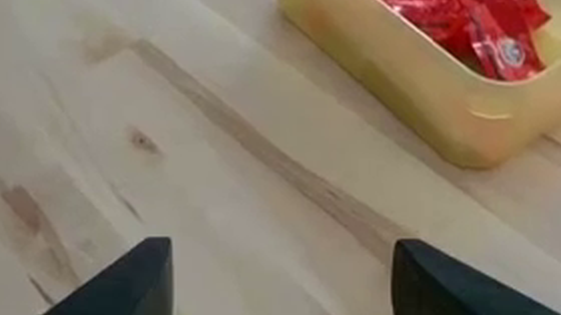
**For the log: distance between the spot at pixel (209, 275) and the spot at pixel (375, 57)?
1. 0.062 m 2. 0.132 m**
2. 0.132 m

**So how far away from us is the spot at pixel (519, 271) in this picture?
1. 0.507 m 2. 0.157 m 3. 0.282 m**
3. 0.282 m

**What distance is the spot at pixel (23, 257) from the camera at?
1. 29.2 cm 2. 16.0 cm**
1. 29.2 cm

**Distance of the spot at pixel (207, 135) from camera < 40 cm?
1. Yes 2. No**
1. Yes

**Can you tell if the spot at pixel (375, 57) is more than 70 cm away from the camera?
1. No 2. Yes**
1. No

